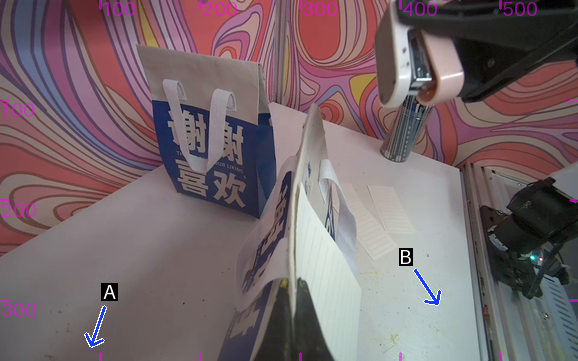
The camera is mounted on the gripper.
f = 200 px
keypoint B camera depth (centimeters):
33.9
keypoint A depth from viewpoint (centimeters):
26.3
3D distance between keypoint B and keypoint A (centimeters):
51.2
